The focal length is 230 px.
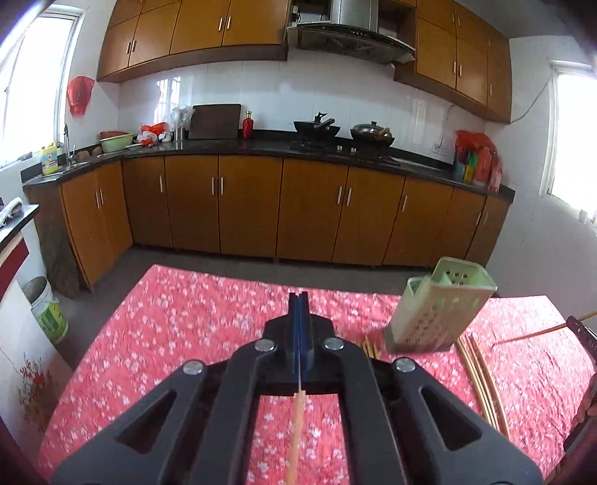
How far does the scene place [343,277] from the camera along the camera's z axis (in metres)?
1.51

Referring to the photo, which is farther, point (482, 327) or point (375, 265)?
point (375, 265)

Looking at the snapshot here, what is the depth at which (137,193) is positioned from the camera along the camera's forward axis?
1.27m

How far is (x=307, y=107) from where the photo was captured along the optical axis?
1.55 m

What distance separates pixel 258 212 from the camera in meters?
1.37

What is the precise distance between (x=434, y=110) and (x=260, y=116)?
1.50m

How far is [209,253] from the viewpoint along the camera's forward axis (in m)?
1.57

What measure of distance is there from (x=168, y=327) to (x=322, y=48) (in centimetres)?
190.0

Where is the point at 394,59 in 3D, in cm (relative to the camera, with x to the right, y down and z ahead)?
(72.1, -137.4, 117.6)

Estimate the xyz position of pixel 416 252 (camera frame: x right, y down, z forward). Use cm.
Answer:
(87.5, 6.2, 152.9)

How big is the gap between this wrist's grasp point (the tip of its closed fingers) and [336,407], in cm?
19.3

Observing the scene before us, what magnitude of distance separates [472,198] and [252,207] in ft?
5.16

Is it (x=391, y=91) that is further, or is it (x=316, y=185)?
(x=391, y=91)

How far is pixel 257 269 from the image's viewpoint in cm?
149.6

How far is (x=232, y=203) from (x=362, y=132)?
0.96 m

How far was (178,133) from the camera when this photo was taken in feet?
4.94

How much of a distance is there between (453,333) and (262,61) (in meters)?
1.97

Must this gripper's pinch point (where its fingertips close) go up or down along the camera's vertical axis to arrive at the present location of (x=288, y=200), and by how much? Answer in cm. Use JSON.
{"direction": "up", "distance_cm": 29.1}

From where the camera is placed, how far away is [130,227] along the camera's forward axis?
139.8cm

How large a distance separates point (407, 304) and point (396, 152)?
1795mm

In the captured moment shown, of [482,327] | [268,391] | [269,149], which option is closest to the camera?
[268,391]

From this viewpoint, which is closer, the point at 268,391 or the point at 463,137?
the point at 268,391

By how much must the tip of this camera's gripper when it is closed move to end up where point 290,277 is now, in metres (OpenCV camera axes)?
(-0.046, 0.179, 1.331)

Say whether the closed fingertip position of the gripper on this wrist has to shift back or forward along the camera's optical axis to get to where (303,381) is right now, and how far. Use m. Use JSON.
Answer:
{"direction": "back", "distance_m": 0.063}

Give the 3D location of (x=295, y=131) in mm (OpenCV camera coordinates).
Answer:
(-16, -872, 1644)

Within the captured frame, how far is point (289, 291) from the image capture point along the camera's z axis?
0.40 m

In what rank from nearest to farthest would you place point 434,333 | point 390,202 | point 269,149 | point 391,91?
point 434,333 → point 269,149 → point 390,202 → point 391,91
